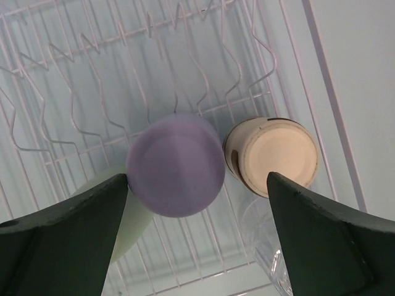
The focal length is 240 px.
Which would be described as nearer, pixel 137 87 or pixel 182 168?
pixel 182 168

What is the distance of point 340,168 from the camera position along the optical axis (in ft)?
0.968

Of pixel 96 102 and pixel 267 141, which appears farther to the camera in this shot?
pixel 96 102

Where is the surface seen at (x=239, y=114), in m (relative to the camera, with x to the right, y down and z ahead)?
(0.048, -0.044, 0.291)

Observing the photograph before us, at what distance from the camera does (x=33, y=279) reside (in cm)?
7.0

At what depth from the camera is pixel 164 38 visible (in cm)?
28.7

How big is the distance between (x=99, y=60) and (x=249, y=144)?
0.704 ft

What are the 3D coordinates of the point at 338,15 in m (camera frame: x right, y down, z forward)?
(0.163, -0.158, 0.281)

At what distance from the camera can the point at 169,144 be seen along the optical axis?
0.146 meters

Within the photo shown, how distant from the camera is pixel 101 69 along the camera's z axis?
0.953ft

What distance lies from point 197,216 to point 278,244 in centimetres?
12.1

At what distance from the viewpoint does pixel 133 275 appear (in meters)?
0.310

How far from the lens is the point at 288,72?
11.30 inches

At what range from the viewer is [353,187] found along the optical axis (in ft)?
0.973

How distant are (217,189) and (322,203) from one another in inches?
2.67

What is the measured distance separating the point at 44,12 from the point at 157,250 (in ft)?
1.056

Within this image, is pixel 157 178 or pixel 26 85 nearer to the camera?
pixel 157 178
